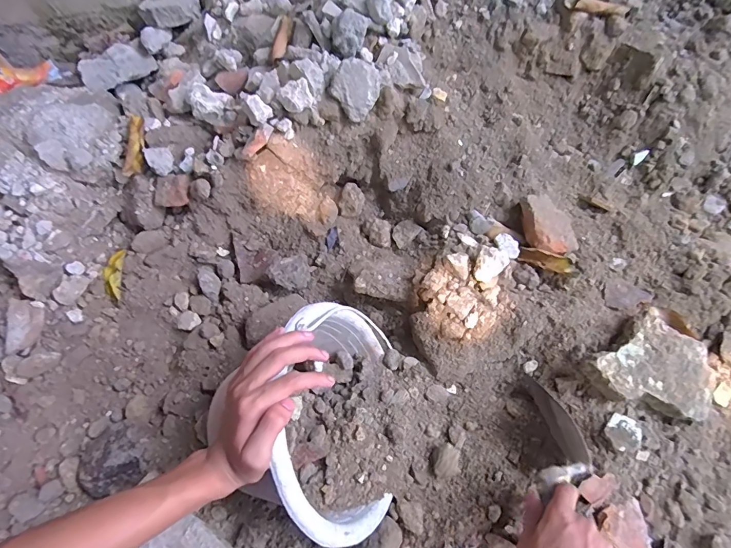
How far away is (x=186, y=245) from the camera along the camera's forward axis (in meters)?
0.646

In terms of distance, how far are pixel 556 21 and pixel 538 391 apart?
1.891 ft

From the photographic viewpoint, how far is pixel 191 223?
64.1 centimetres

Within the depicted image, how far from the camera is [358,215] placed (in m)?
0.676

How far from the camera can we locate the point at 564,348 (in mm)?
552

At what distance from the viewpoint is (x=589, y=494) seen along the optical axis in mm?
472

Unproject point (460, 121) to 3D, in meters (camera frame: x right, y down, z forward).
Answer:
(0.152, -0.245, 0.639)

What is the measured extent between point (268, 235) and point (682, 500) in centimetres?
67.6

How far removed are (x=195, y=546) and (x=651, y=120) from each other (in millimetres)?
905

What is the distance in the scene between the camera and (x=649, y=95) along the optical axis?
65.3 cm

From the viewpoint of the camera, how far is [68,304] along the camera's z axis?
59.8cm

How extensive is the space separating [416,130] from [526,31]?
0.237m

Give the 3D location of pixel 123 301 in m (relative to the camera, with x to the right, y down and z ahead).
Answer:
(-0.374, 0.043, 0.617)

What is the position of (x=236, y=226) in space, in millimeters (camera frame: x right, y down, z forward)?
(-216, -80, 667)

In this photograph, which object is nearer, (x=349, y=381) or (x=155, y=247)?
(x=349, y=381)

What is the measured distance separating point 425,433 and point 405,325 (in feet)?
0.518

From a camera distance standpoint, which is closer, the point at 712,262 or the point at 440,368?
the point at 440,368

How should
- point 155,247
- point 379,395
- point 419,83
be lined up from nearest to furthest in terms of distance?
point 379,395 < point 419,83 < point 155,247

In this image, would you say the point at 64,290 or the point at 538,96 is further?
the point at 538,96

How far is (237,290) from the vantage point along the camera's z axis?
62.9cm

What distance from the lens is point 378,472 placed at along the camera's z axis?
1.580 ft

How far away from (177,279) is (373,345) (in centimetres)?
34.2

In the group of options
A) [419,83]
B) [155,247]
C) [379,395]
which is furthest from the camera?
[155,247]
